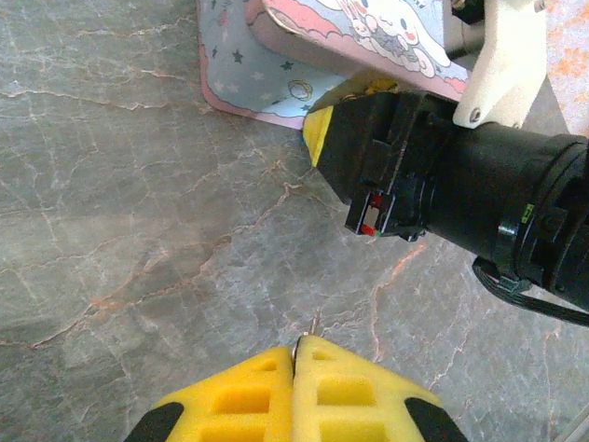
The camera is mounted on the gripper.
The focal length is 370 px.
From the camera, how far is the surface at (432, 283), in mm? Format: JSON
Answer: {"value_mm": 292}
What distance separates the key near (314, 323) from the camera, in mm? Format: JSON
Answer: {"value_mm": 215}
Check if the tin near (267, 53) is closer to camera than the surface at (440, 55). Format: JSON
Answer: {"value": true}
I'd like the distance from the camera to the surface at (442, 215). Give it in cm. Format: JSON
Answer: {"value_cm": 15.8}
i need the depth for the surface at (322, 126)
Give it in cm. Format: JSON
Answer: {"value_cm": 20.9}
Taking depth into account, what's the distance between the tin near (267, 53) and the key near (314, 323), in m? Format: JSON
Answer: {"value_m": 0.148}
